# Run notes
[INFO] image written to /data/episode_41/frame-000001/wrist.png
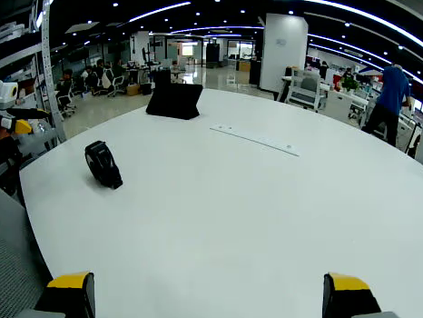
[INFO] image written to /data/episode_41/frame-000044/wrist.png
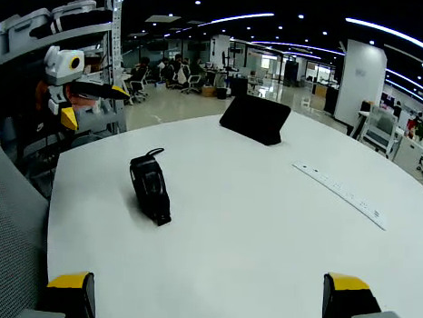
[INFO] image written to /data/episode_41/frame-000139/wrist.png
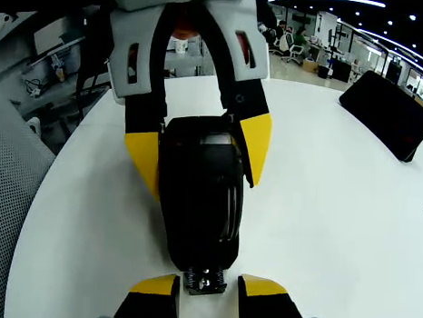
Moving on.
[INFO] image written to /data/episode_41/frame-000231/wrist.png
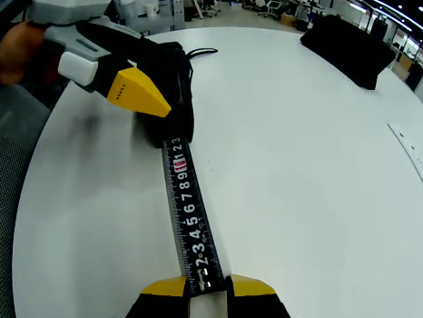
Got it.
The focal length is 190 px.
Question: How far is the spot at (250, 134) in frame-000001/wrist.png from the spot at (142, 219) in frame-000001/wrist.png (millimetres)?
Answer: The real-world distance between the spot at (250, 134) in frame-000001/wrist.png and the spot at (142, 219) in frame-000001/wrist.png is approximately 424 mm.

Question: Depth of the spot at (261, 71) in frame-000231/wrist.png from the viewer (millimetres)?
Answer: The spot at (261, 71) in frame-000231/wrist.png is at a depth of 283 mm.

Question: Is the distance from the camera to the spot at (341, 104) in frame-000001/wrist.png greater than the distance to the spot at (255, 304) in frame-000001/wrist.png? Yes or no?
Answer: Yes.

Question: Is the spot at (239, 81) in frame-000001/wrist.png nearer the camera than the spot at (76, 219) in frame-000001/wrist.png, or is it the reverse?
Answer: The spot at (239, 81) in frame-000001/wrist.png and the spot at (76, 219) in frame-000001/wrist.png differ in depth, and the closer of them is the spot at (76, 219) in frame-000001/wrist.png.

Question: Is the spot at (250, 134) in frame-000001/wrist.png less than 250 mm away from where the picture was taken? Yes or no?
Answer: No.

